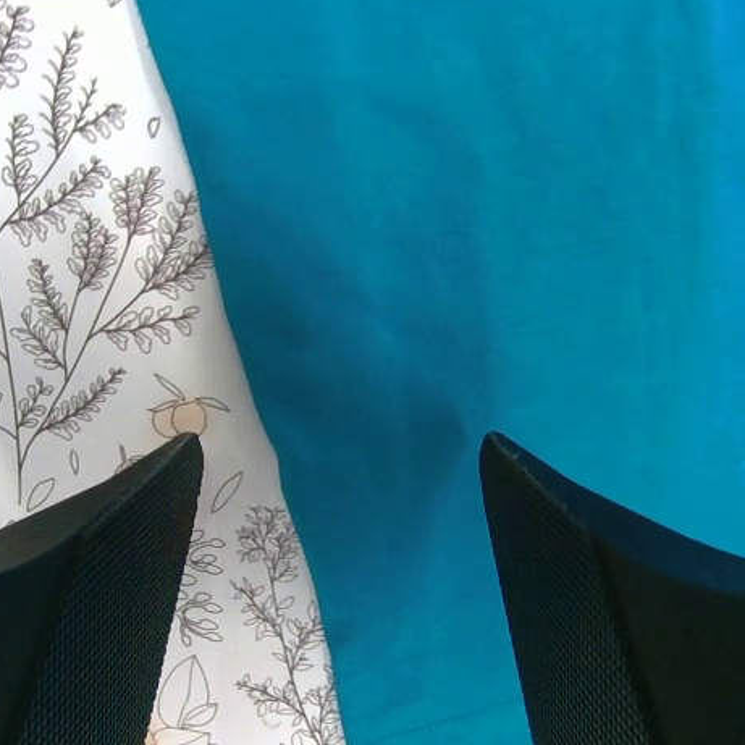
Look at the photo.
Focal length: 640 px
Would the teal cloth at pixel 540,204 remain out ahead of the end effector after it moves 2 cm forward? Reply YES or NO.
YES
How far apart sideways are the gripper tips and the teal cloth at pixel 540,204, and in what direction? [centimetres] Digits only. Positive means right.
4.6
